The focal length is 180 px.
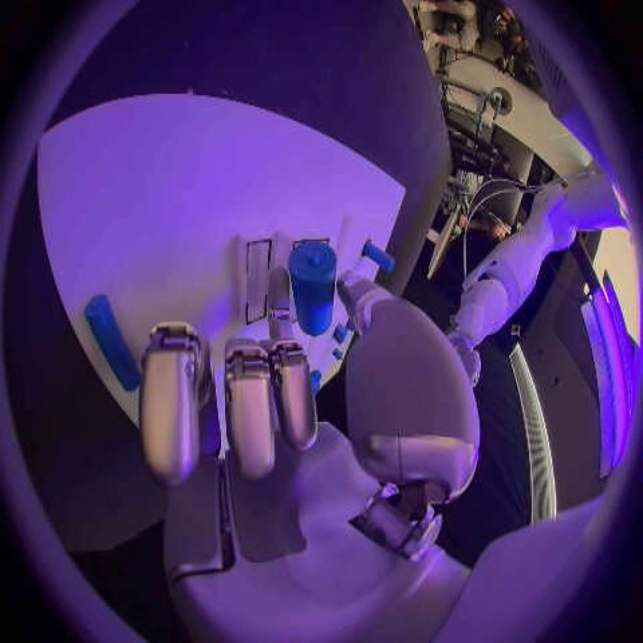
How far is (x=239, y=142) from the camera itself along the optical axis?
0.08 meters

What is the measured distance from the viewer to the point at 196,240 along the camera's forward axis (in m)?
0.09

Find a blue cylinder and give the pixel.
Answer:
[311, 284]

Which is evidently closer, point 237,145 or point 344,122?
point 237,145

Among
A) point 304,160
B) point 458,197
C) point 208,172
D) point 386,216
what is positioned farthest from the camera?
point 458,197

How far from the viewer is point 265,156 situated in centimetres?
9.3

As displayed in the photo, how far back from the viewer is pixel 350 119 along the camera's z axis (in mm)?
119

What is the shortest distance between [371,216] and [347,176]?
0.264 ft

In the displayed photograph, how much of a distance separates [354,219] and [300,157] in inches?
4.01

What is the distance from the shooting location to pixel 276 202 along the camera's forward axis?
0.12 metres

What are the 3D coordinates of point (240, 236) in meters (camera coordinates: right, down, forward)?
(-0.052, -0.045, 0.109)

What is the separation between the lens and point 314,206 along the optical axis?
0.14 metres

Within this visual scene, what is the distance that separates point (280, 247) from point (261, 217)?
0.03 meters

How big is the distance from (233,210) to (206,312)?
60 millimetres

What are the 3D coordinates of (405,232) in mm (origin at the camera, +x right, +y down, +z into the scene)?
(197, -158, 360)

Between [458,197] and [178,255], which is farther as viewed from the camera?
[458,197]

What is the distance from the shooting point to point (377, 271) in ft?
1.08

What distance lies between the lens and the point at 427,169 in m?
0.30
